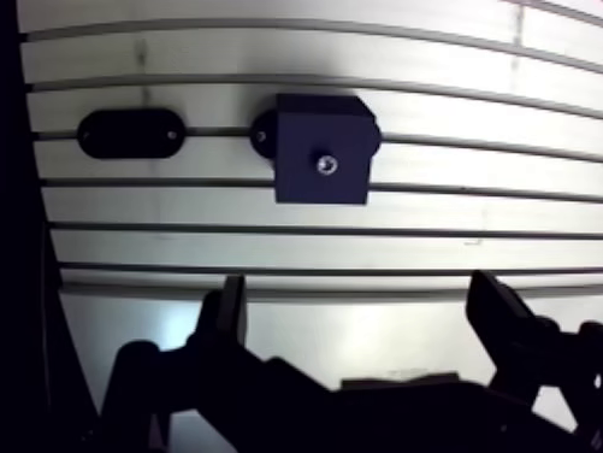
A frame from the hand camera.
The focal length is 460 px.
How far is the dark blue square block at column 306, row 127 to point column 459, row 92?
Answer: about 6.7 inches
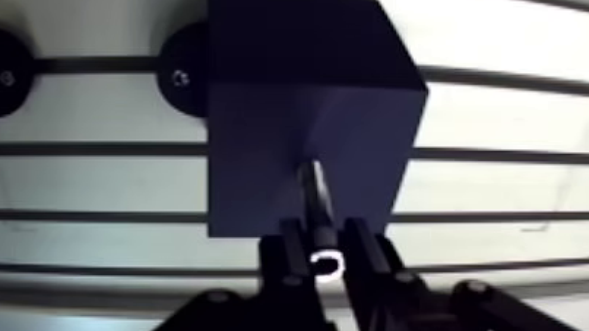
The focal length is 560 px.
How far is point column 541, row 85 to the dark square block at column 303, row 95?
Answer: about 6.6 inches
